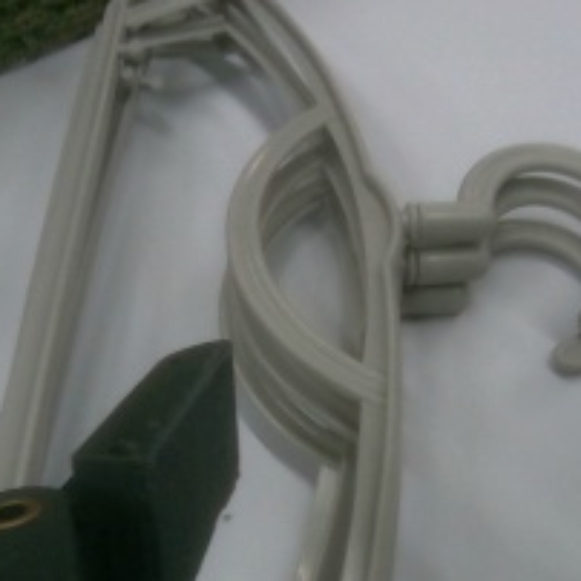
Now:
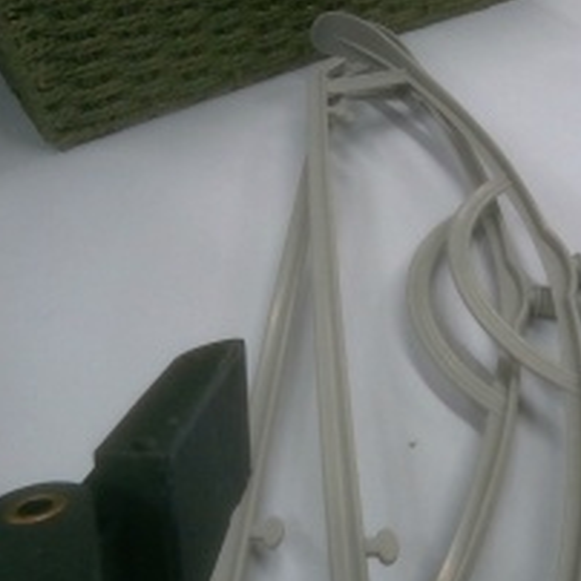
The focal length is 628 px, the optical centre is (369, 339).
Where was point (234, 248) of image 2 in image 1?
[10, 263]
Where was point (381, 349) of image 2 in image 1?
hidden
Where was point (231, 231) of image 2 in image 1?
[9, 241]
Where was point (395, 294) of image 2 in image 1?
[211, 299]
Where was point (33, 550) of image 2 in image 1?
on the gripper
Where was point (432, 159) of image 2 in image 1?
[267, 119]
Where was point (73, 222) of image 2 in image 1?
out of view
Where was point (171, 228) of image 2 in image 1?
out of view
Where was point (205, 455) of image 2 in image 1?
on the gripper
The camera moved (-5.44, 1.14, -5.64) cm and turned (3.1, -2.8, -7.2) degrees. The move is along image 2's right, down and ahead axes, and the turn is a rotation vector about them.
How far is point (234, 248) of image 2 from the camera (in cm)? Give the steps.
Match in image 1: (10, 263)
Lens distortion: small
Without the rotation = (10, 263) rotated by (-3.1, 2.8, 7.2) degrees = (62, 258)
Disparity in x = 62 - 234 = -172 px
Pixels from centre = 62 - 369 = -307 px
Depth = (focal length * move right - pixels from centre * move ahead) / disparity = (628 * (-5.44) - (-307) * (-5.64)) / (-172) = (-3416.32 - 1731.48) / (-172) = -5147.8 / (-172) = 29.9 cm
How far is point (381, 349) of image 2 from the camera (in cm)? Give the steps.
Match in image 1: hidden, so can't triangulate
Depth by eye ≈ 25.8 cm
